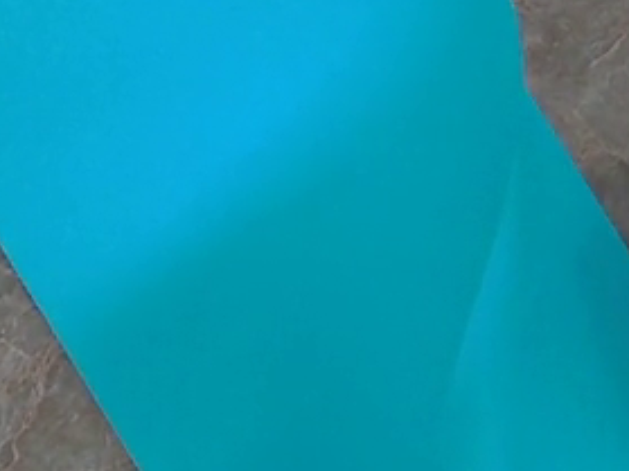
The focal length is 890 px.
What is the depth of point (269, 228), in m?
0.153
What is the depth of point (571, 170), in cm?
16.6
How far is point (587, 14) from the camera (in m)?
0.172
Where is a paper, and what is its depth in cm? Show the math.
Location: (210, 64)
Edge pixels: (69, 352), (521, 76)
Apparent size = sqrt((521 - 69)**2 + (352 - 76)**2) = 530 px
True size ~ 9.5 cm
Distance = focal length * true size / apparent size = 890 * 9.5 / 530 = 16.0 cm
